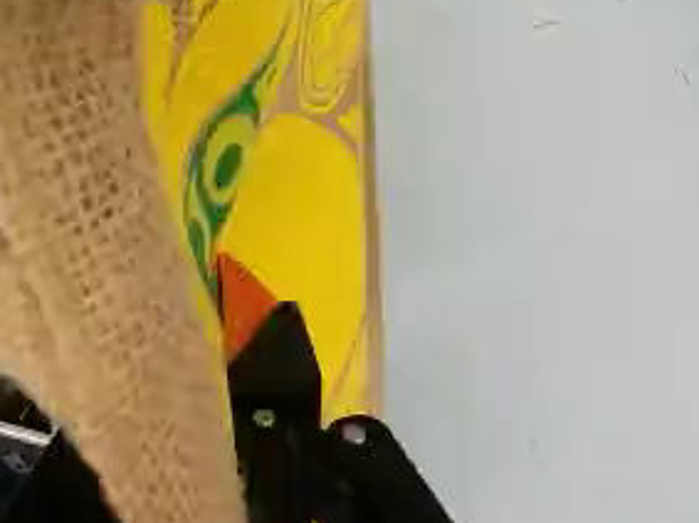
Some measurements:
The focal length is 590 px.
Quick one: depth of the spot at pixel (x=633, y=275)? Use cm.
About 93.6 cm from the camera.
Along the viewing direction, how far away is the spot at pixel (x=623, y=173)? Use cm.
87.6 cm or so.
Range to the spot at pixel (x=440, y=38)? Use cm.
The depth is 76.6 cm.
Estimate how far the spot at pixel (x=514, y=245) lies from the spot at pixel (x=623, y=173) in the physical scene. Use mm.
The distance is about 169 mm.
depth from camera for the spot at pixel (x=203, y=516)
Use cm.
9.4 cm or so.
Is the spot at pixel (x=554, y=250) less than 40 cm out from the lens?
No
